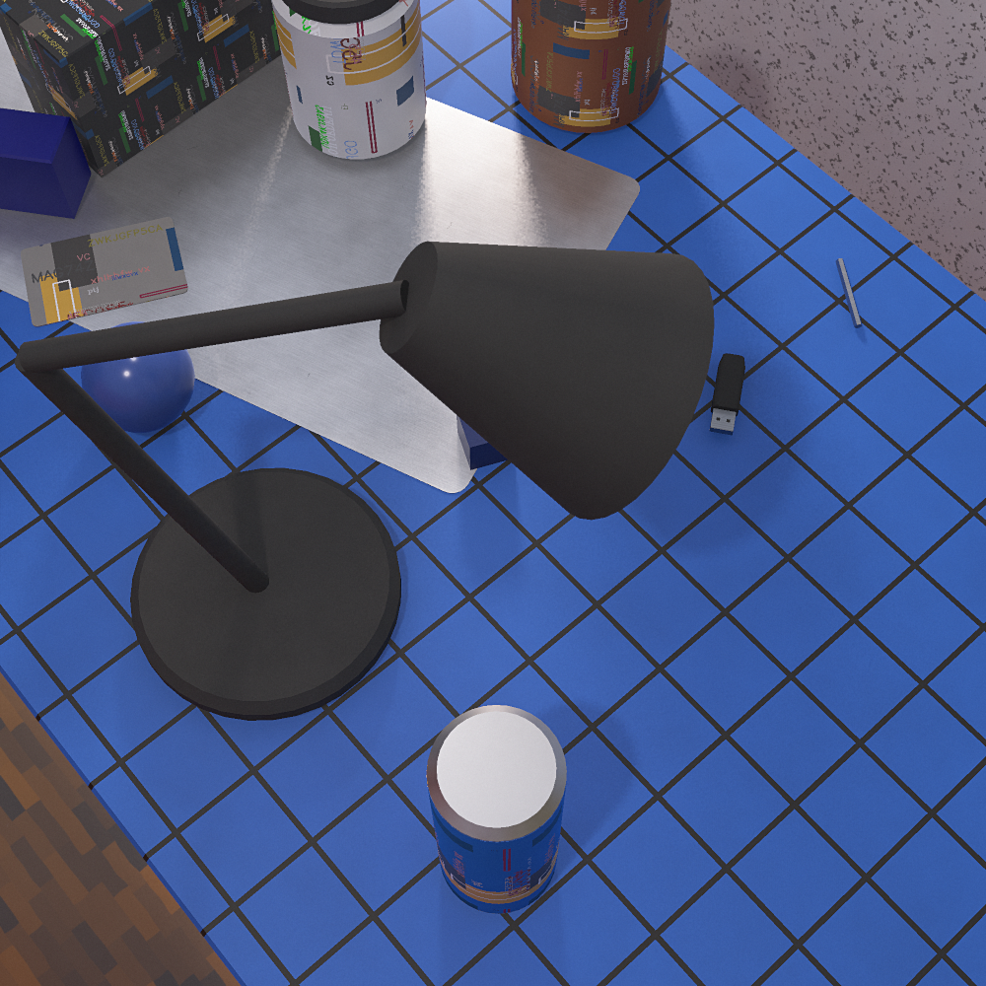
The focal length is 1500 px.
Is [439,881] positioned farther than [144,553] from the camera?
No

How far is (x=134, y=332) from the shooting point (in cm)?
53.4

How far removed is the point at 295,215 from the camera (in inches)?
33.49

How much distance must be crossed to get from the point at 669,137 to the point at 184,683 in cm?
42.2

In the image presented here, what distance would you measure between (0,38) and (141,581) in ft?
1.286

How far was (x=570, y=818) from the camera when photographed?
2.265 ft

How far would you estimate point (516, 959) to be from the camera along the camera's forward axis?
661mm

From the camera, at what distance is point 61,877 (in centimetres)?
150.3

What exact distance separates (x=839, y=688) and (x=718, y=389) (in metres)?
0.168

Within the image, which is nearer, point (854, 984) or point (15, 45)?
point (854, 984)

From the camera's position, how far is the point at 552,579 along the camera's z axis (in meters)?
0.746

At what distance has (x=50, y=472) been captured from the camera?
0.776 meters

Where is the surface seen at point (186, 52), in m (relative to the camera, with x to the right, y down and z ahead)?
(-0.172, -0.248, 0.845)

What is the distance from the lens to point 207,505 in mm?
746

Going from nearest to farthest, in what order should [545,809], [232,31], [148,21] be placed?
[545,809] → [148,21] → [232,31]

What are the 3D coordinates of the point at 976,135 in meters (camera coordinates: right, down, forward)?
(0.349, -0.258, 1.083)

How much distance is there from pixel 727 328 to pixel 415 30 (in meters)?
0.232

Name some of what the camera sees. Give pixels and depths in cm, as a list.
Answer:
- ball [142,388]: 74.2 cm
- plug [727,393]: 78.2 cm
